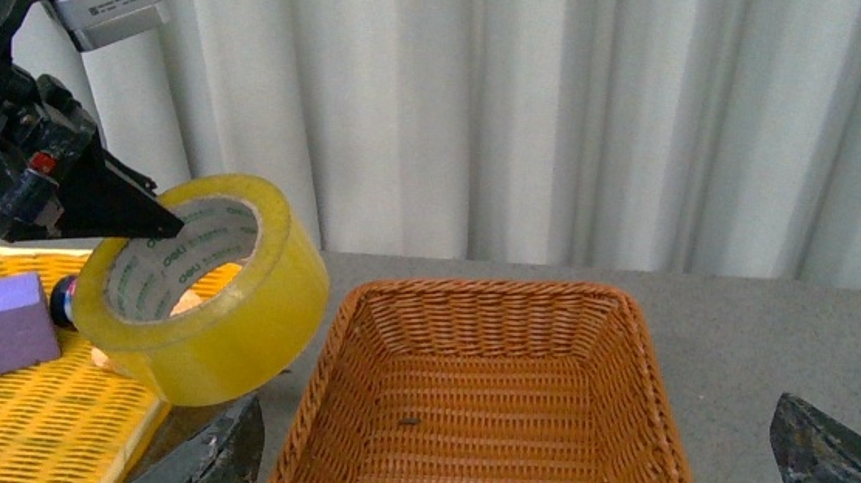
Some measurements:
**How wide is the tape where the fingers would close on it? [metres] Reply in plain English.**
From the image, the width of the tape is estimated at 0.105 m.

